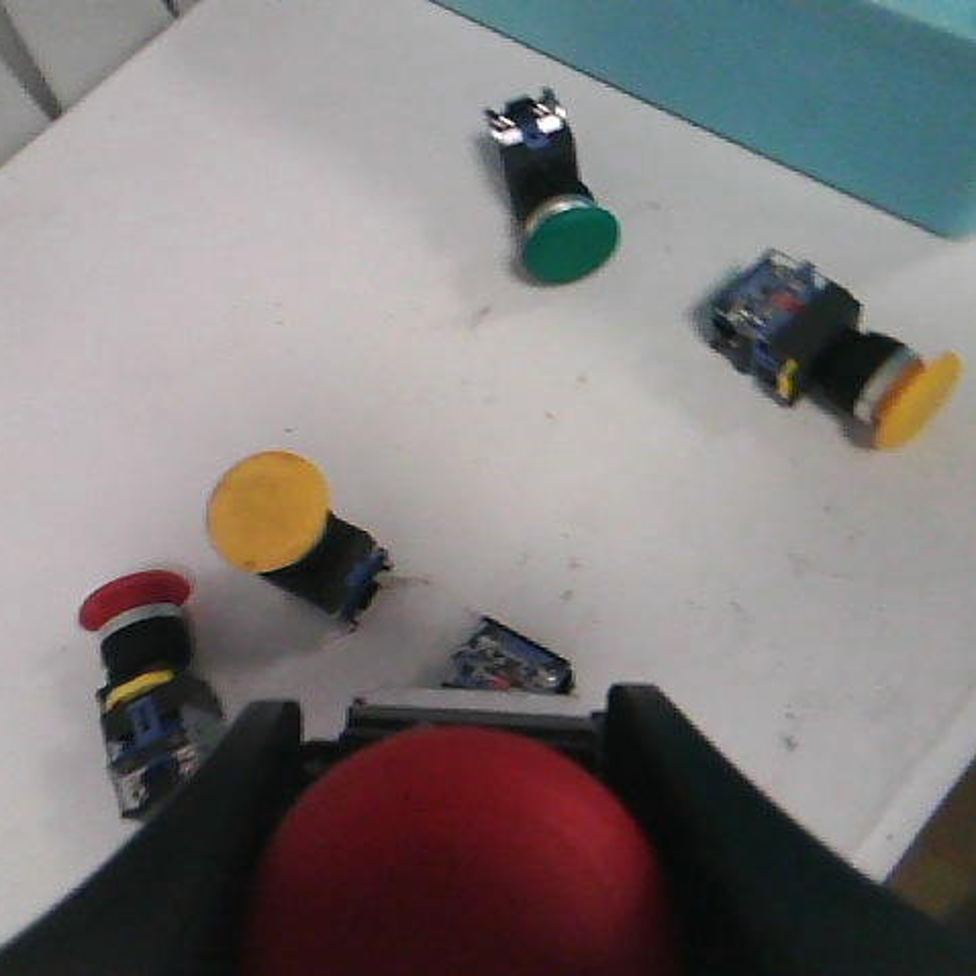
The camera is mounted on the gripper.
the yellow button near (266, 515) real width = 3.4 centimeters.
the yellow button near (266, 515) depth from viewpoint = 27.4 centimeters.
